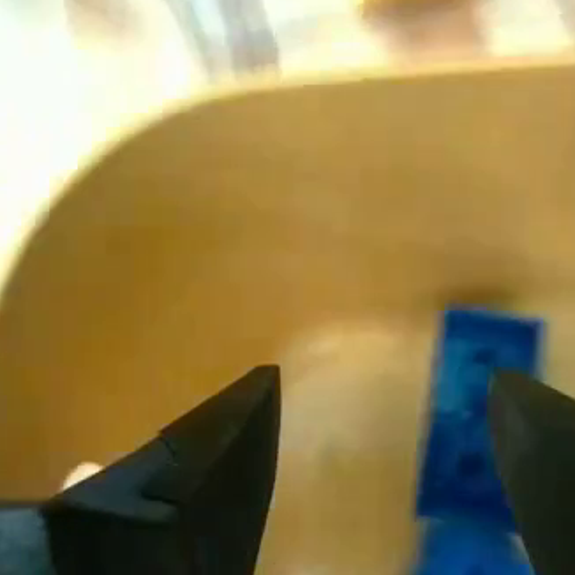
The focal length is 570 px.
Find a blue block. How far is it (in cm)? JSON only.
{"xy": [491, 341], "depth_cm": 17.8}
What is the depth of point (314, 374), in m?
0.196
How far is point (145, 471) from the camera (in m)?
0.065
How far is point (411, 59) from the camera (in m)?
0.250
